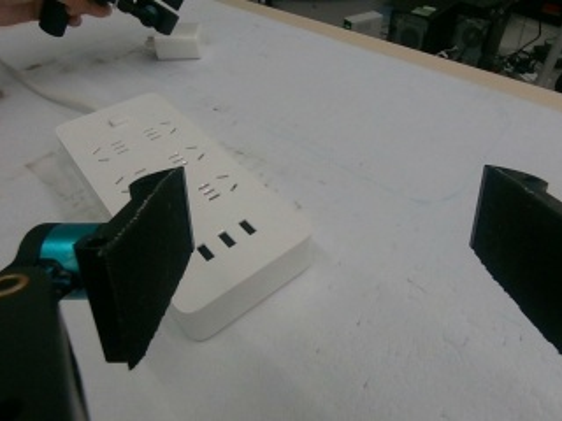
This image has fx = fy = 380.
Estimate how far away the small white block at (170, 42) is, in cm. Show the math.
True size ≈ 5.3 cm
Opposite edges: (151, 42), (199, 42)
Size in pixels = 199 − 151 = 48 px
Depth = focal length × true size ÷ size in pixels = 380 × 5.3 ÷ 48 = 42.0 cm
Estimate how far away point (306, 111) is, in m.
0.36
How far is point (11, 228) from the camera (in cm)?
25.9
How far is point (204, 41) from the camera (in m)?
0.48
